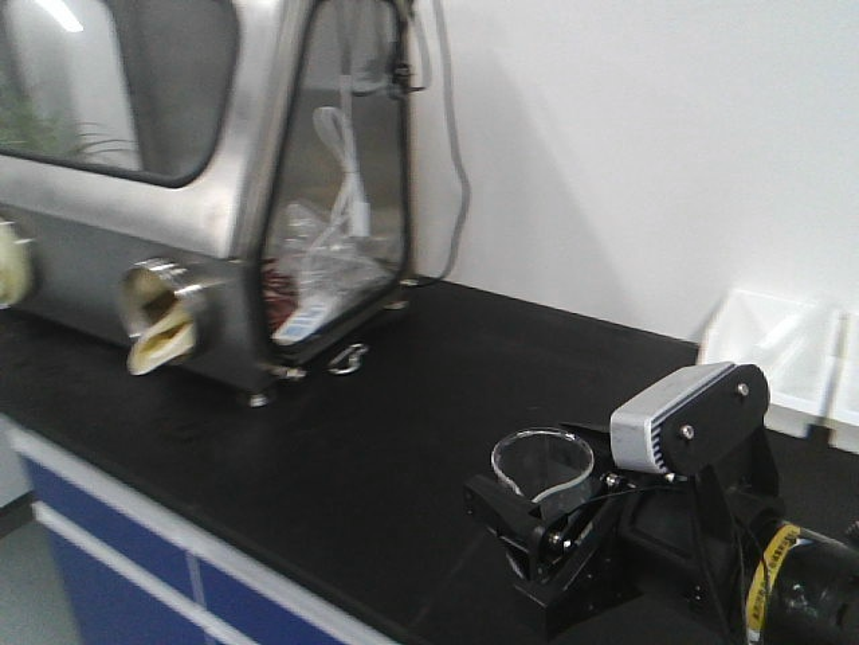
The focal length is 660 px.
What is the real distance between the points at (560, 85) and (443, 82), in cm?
22.2
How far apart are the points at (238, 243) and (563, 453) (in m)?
0.58
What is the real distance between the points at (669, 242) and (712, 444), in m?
0.90
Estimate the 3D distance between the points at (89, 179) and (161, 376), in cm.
31.1
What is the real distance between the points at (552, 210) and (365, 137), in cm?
41.3
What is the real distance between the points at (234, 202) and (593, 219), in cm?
61.8
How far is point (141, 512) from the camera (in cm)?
86.5
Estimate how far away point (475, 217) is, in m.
1.27
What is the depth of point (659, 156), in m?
1.06
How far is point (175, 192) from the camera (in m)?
0.85
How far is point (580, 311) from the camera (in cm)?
121.5
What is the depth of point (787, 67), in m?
0.92
